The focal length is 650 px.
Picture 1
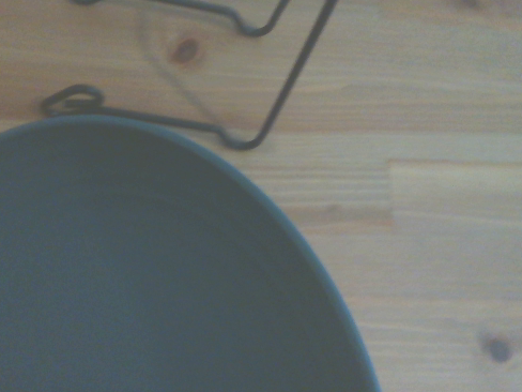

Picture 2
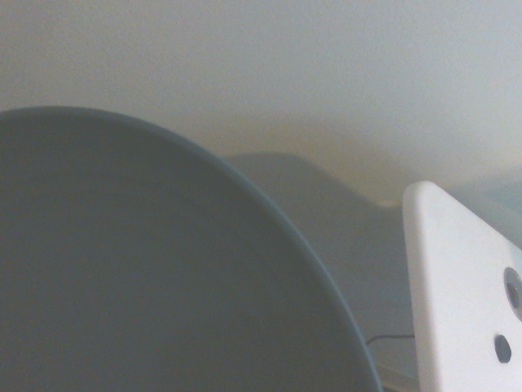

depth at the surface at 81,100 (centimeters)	69.3
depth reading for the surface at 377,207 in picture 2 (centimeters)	90.0
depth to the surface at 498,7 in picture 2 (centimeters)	58.2
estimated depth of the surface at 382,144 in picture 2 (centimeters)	76.8
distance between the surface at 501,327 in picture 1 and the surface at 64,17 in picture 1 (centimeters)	31.1
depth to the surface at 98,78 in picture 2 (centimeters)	66.1
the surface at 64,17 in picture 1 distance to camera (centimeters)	36.4
